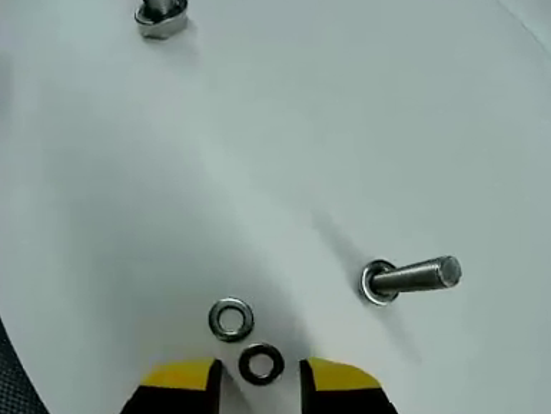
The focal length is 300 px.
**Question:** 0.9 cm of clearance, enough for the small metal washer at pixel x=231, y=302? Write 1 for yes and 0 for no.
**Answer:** 0

